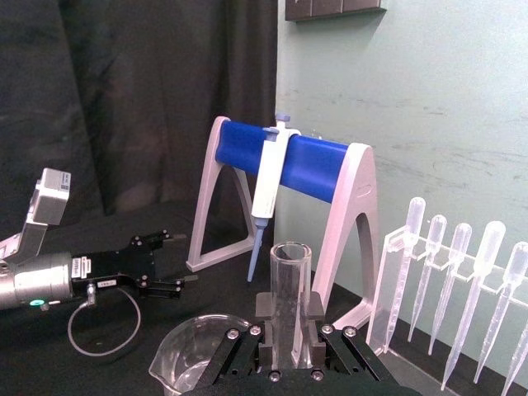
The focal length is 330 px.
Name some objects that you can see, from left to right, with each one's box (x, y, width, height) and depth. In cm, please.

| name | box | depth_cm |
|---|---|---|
| glass beaker | [148, 314, 102, 82] | 32.3 |
| blue white pipette stand | [186, 116, 194, 213] | 36.4 |
| white blue micropipette | [247, 114, 53, 168] | 41.8 |
| clear acrylic rack | [367, 226, 161, 169] | 68.2 |
| white blue micropipette | [384, 197, 42, 156] | 32.7 |
| white blue micropipette | [408, 214, 39, 128] | 31.6 |
| white blue micropipette | [428, 223, 44, 132] | 30.1 |
| white blue micropipette | [441, 221, 64, 169] | 27.9 |

